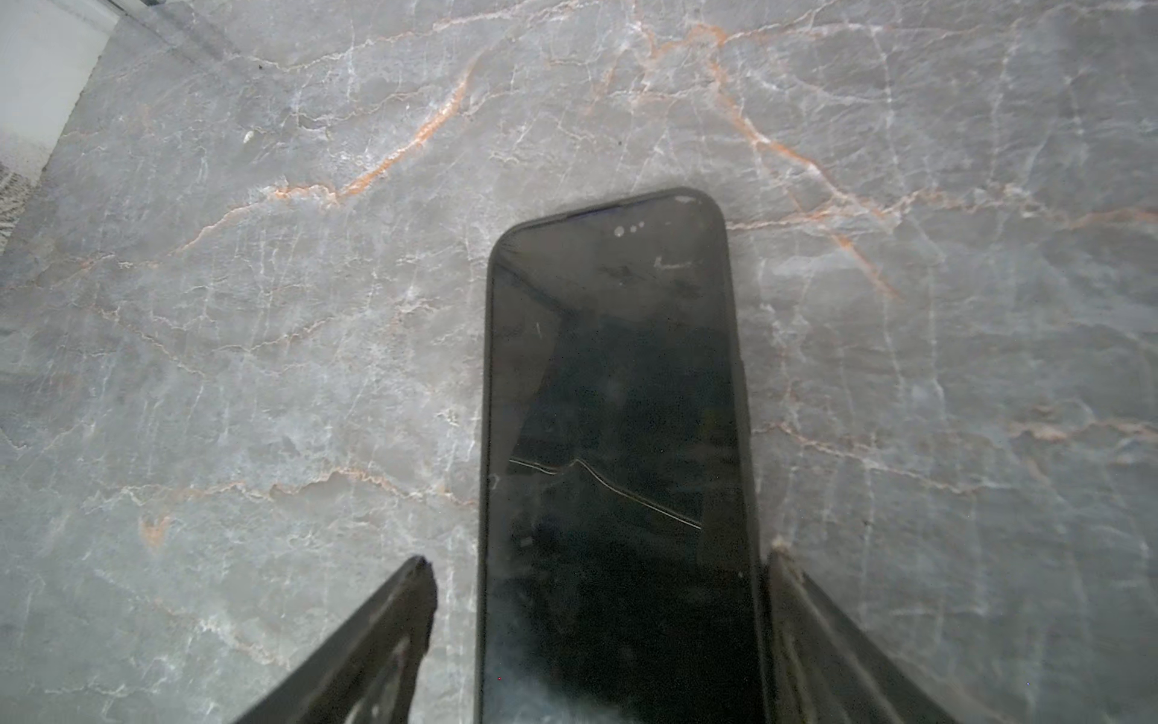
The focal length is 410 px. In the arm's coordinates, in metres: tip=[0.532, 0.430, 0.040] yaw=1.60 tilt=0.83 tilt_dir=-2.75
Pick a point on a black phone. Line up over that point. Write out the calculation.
Black phone: pixel (611, 388)
Going straight down, the gripper lands at: (605, 571)
Offset right in the image ≈ 0.003 m
Offset up in the image ≈ 0.044 m
Image right, in the arm's axes = (cos(yaw), sin(yaw)) = (cos(1.60), sin(1.60)) = (-0.029, 1.000)
Image up, in the arm's axes = (-sin(yaw), cos(yaw)) = (-1.000, -0.029)
Move = offset right * image right + offset up * image up = 0.003 * (-0.029, 1.000) + 0.044 * (-1.000, -0.029) = (-0.044, 0.002) m
New position = tip + move = (0.532, 0.430) + (-0.044, 0.002) = (0.488, 0.432) m
Distance to move = sqrt((-0.044)^2 + 0.002^2) = 0.044 m
Lined up to begin with (within 0.02 m)? 0.044 >= 0.02, so no
